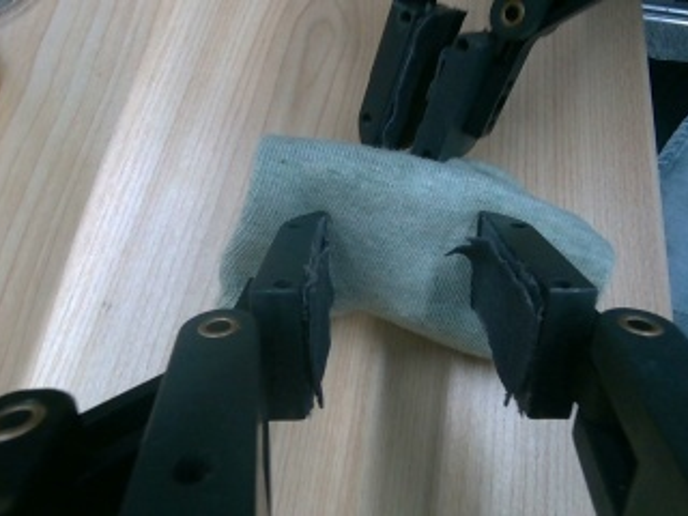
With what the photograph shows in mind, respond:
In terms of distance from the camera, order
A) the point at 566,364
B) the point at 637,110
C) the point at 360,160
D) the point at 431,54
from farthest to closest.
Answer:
the point at 637,110 > the point at 431,54 > the point at 360,160 > the point at 566,364

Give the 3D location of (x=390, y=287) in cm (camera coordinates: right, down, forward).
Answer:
(1.0, 0.6, 9.9)

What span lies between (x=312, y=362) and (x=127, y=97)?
128 mm

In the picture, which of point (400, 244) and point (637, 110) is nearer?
point (400, 244)

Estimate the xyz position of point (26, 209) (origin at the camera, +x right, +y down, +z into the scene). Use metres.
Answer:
(-0.096, -0.015, 0.147)

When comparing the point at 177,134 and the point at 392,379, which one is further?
the point at 177,134

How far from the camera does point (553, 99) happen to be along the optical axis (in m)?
0.152

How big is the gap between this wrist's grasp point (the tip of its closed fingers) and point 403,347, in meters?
0.028

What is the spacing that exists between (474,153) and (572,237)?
65 millimetres

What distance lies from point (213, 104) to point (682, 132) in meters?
0.205

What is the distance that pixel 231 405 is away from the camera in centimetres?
5.6

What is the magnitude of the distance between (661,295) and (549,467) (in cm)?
5.9

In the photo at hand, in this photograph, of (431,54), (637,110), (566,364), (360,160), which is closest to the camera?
(566,364)

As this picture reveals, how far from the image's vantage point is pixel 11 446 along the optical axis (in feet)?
0.174

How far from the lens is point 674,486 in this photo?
0.045 meters

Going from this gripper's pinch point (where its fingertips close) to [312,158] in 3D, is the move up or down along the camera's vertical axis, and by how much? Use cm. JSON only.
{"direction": "up", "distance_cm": 2.2}

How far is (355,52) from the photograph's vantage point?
0.532ft

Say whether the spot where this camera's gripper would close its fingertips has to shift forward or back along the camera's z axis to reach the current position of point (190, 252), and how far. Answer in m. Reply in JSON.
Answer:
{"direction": "forward", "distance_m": 0.029}

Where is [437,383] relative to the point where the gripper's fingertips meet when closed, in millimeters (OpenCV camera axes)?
(9, 32, 12)

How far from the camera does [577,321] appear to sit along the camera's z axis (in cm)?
6.9

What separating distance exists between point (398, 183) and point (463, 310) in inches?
1.20

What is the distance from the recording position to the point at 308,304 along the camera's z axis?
75 millimetres

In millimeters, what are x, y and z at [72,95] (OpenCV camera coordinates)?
(-91, -54, 161)

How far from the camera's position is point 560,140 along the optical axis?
147 mm

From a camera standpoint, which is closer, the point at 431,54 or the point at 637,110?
the point at 431,54

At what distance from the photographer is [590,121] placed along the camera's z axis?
0.489 ft
